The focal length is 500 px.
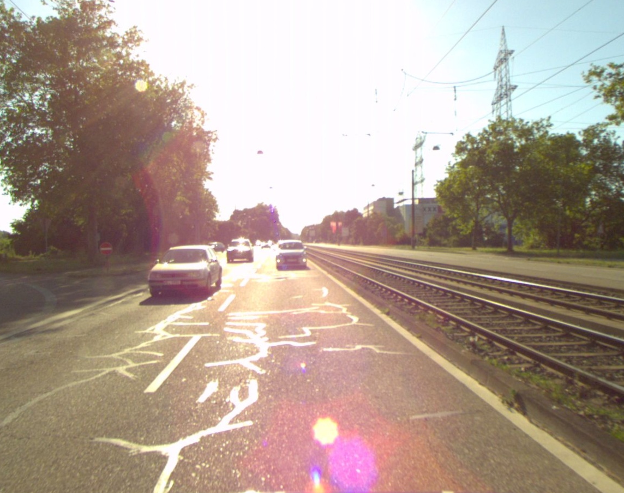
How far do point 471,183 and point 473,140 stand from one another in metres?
5.27

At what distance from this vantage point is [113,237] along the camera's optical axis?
61737 mm

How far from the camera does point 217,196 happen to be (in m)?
77.7

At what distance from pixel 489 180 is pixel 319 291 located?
1591 inches

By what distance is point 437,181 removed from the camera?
5928cm

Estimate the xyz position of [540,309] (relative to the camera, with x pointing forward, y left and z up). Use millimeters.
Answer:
(12047, -5309, -1479)

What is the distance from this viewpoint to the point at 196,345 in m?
7.81

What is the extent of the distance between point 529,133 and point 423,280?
3763 centimetres

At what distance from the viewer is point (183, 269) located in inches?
549

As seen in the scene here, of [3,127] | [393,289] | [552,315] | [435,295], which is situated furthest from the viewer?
[3,127]

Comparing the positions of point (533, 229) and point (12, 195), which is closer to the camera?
point (12, 195)

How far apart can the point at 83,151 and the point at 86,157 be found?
0.53 meters

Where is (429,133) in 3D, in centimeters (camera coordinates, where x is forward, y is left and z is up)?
(1964, -445, 437)

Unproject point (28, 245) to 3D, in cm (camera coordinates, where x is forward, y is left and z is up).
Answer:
(6854, 4087, 12)

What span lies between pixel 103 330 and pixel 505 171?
157 feet

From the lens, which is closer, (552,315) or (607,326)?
(607,326)

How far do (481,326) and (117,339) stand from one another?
682 centimetres

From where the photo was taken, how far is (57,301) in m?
14.3

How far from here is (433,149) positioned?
38764 mm

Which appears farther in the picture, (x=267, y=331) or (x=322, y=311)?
(x=322, y=311)

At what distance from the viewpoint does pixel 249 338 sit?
840cm

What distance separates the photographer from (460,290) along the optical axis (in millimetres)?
14829

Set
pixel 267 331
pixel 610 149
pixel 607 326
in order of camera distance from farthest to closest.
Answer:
pixel 610 149 > pixel 607 326 > pixel 267 331
